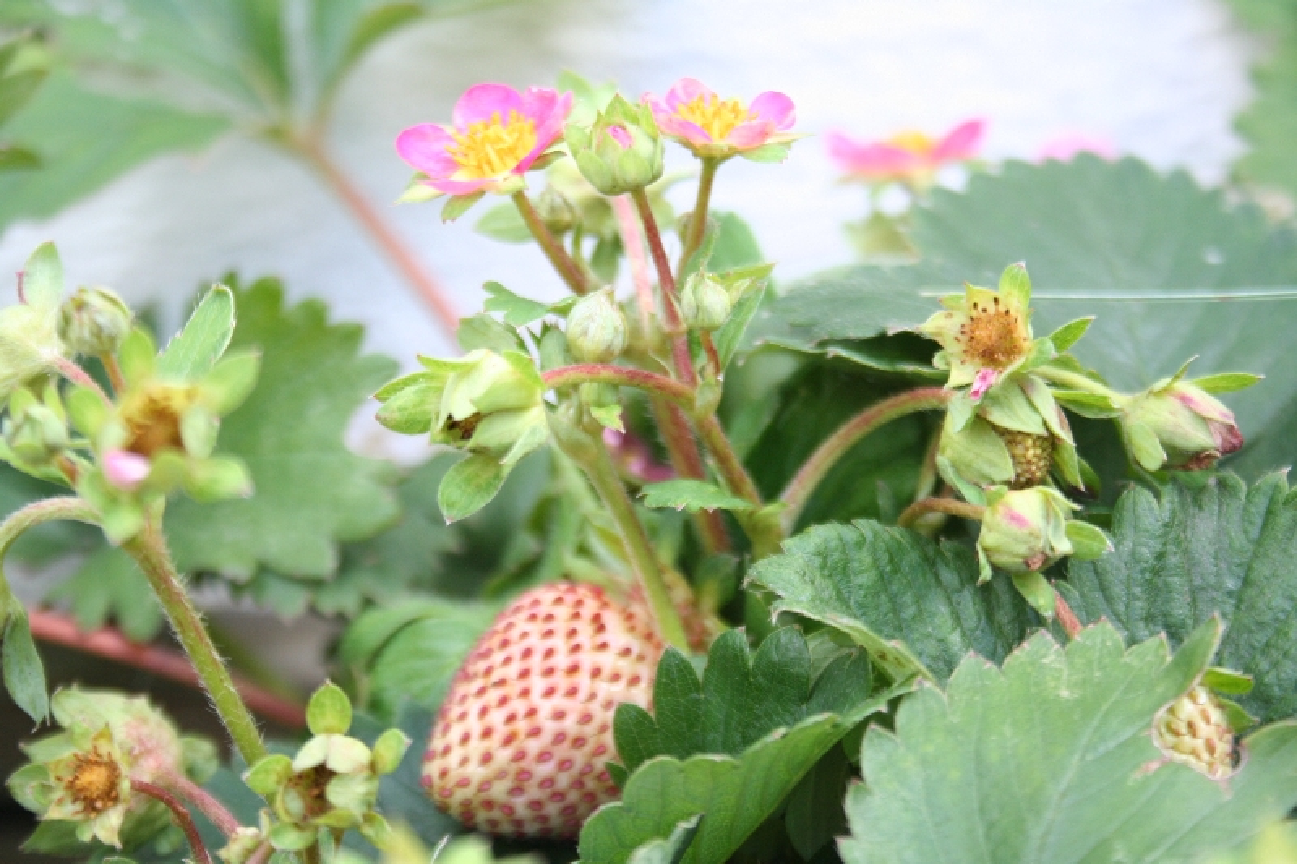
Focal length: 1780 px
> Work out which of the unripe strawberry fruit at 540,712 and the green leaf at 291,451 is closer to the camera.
the unripe strawberry fruit
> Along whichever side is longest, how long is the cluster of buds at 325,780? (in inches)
approx. 0.9 inches
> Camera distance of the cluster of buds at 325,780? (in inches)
approx. 7.8 inches
